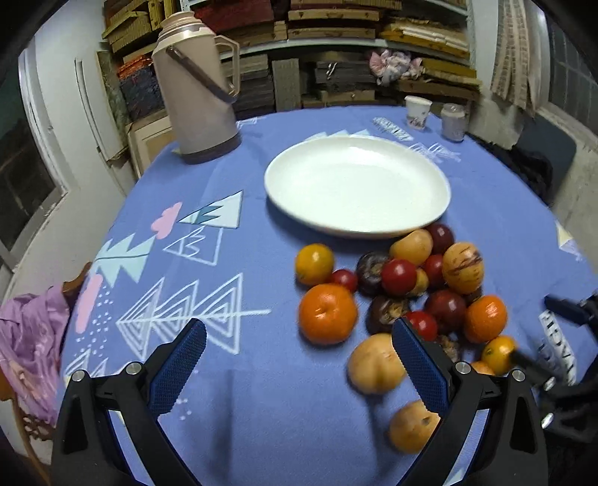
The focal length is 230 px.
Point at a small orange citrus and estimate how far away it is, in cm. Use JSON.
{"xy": [327, 309], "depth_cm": 16.2}
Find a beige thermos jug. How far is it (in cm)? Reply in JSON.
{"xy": [198, 95], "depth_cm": 35.4}
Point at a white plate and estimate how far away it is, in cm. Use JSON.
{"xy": [354, 186], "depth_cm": 31.8}
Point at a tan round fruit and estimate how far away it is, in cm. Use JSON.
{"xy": [374, 366], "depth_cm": 13.5}
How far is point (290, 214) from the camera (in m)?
0.24
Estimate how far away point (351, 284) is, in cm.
19.6
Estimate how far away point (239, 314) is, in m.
0.21
